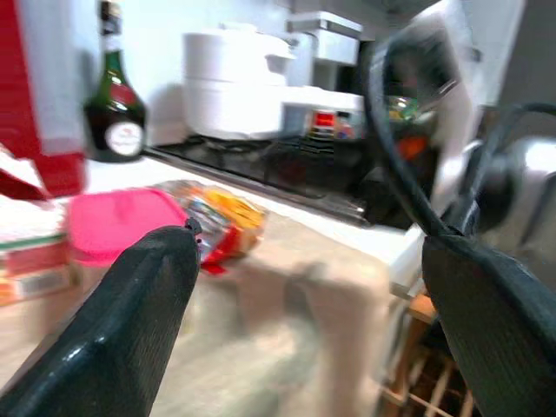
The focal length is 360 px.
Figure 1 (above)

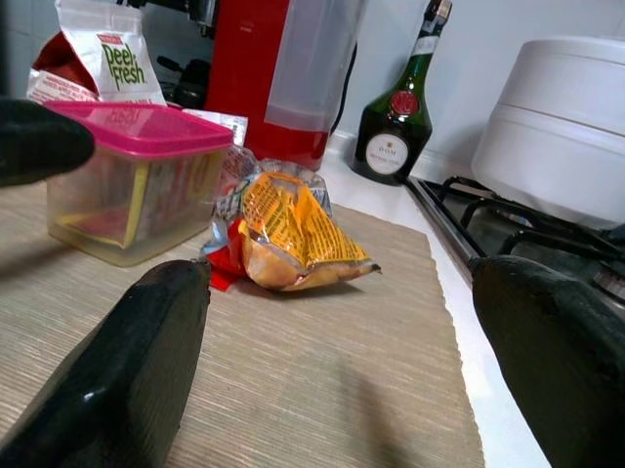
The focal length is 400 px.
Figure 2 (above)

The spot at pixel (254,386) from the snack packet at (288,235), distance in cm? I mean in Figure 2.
roughly 7.5 centimeters

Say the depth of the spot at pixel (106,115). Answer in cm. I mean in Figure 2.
roughly 18.8 centimeters

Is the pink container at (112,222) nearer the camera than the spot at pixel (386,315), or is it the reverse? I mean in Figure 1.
the pink container at (112,222)

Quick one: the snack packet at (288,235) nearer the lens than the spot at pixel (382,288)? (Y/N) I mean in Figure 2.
Y

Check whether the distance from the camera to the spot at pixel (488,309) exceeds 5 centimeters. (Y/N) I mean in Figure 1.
Y

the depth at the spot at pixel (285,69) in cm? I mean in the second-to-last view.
roughly 63.0 centimeters

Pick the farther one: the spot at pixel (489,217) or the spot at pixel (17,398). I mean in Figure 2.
the spot at pixel (489,217)

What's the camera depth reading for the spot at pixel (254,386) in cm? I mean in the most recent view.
roughly 14.5 centimeters

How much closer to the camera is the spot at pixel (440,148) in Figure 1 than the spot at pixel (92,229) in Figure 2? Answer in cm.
3.1 centimeters

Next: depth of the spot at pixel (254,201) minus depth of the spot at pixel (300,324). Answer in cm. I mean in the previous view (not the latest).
roughly 22.4 centimeters

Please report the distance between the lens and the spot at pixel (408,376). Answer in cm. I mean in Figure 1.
roughly 66.0 centimeters

